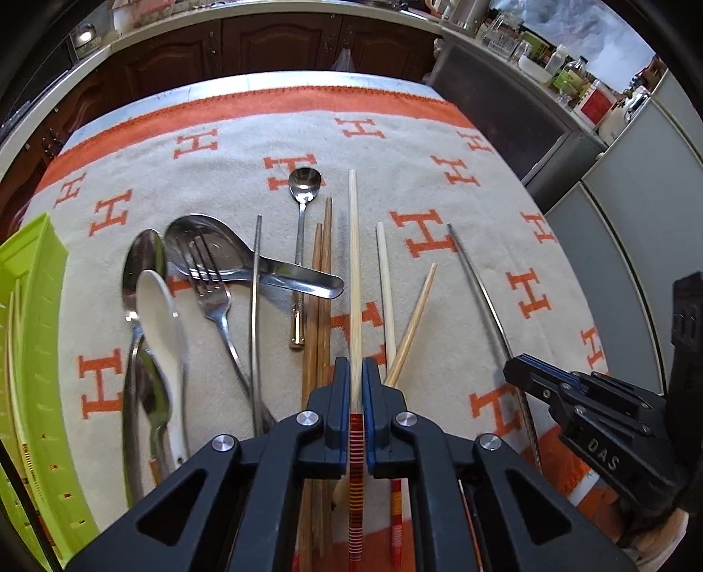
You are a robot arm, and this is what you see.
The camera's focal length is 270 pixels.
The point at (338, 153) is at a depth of 0.227 meters.
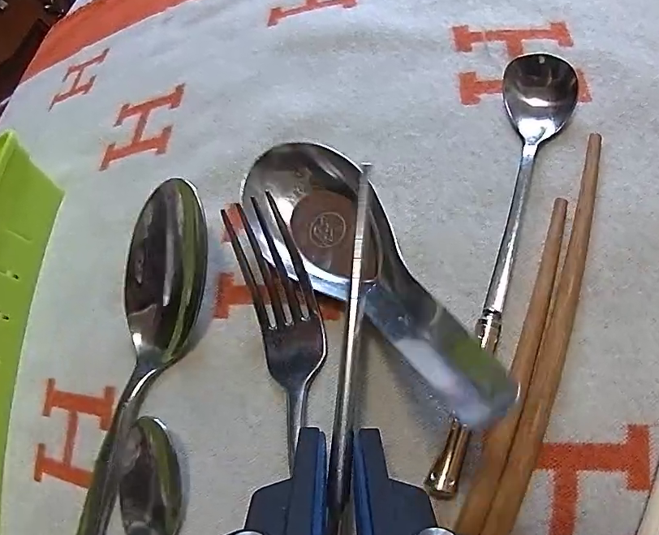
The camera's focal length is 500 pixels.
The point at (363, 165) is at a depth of 0.167 meters.
